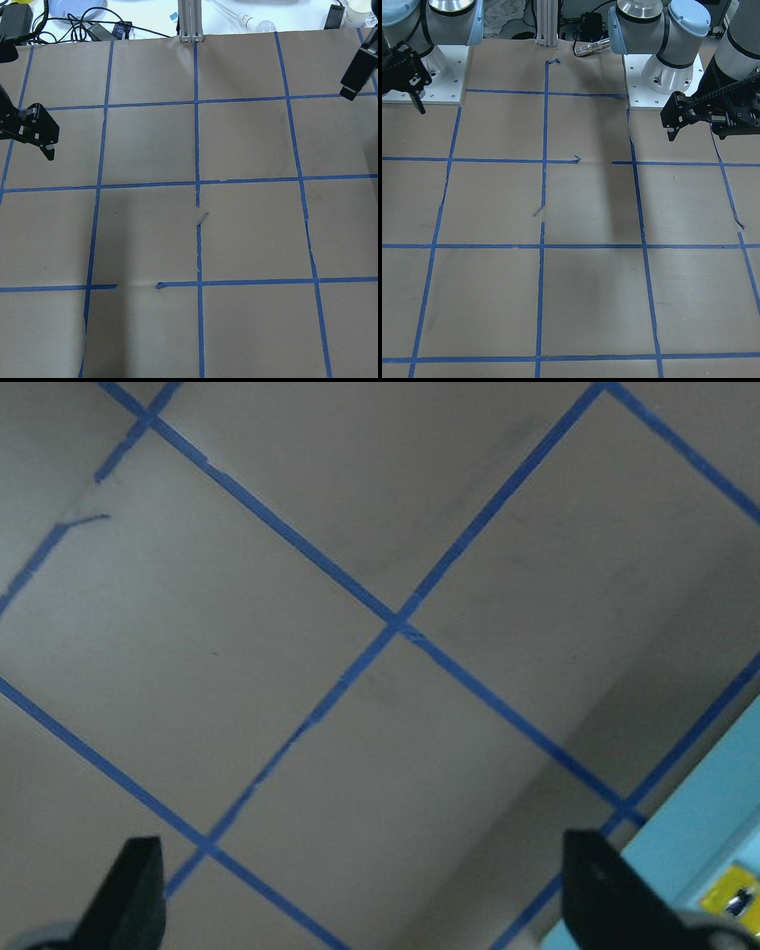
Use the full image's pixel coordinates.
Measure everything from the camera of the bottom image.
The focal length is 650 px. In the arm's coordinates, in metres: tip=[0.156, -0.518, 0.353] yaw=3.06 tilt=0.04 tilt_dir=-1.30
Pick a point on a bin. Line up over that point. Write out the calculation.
Bin: pixel (704, 852)
Going straight down, the gripper lands at: (333, 657)
Offset right in the image ≈ 0.250 m
Offset up in the image ≈ -0.127 m
Image right, in the arm's axes = (cos(yaw), sin(yaw)) = (cos(3.06), sin(3.06)) = (-0.997, 0.082)
Image up, in the arm's axes = (-sin(yaw), cos(yaw)) = (-0.082, -0.997)
Move = offset right · image right + offset up · image up = 0.250 · (-0.997, 0.082) + (-0.127) · (-0.082, -0.997) = (-0.239, 0.147) m
Target = tip + move = (0.156, -0.518) + (-0.239, 0.147) = (-0.083, -0.371) m
Length of the move = √((-0.239)² + 0.147²) = 0.281 m
Lined up before moving (within 0.02 m)? 0.281 ≥ 0.02, so no
